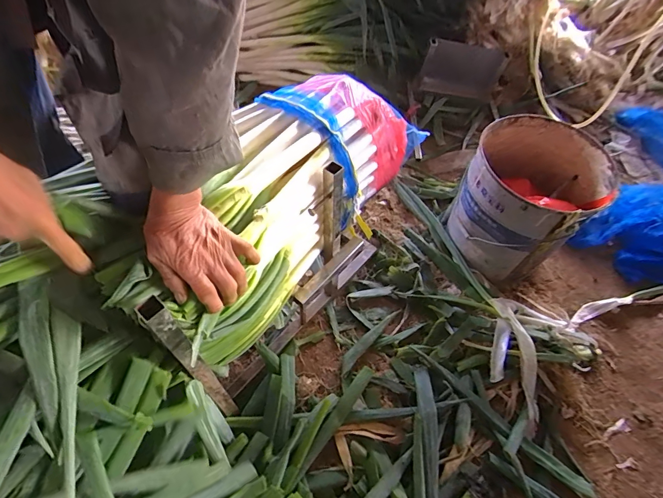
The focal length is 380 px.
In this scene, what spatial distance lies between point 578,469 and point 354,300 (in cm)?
55.9

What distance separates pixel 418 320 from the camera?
3.060 feet

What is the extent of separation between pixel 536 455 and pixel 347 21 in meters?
1.417

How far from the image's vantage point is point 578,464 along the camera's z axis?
757 mm

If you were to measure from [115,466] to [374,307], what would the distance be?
614mm

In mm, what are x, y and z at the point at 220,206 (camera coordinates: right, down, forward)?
(-154, -59, 530)

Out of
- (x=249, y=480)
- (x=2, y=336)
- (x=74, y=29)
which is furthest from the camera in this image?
(x=249, y=480)

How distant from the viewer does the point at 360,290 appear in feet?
3.225

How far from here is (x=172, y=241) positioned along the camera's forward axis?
455mm

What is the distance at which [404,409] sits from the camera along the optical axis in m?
0.785

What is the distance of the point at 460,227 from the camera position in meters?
0.978

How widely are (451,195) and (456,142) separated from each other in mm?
266

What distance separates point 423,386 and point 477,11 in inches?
60.70

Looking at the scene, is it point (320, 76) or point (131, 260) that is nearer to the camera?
point (131, 260)

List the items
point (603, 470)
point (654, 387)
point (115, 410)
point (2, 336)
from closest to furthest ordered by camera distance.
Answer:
point (2, 336)
point (115, 410)
point (603, 470)
point (654, 387)

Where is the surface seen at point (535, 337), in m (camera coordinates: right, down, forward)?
(0.458, 0.199, 0.857)

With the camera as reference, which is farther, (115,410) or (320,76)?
(320,76)

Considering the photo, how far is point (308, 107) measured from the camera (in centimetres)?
67.5

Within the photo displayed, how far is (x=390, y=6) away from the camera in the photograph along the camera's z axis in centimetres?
136.9

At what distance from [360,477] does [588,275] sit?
82.5cm

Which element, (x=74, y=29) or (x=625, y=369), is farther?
(x=625, y=369)

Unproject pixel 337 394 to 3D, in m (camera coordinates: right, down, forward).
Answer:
(0.014, 0.310, 0.813)

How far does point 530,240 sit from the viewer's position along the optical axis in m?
0.812
